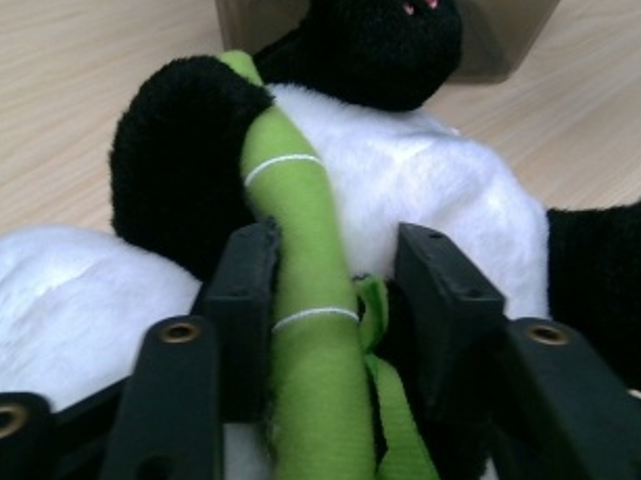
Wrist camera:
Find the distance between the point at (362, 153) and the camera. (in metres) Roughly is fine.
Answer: 0.12 m
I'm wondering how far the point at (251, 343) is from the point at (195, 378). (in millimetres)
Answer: 17 mm
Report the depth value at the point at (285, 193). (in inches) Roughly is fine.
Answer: 4 in
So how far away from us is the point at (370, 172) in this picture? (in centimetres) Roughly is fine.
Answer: 12 cm
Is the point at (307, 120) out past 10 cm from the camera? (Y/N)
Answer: Y
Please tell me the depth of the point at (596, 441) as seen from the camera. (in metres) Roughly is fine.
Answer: 0.05 m
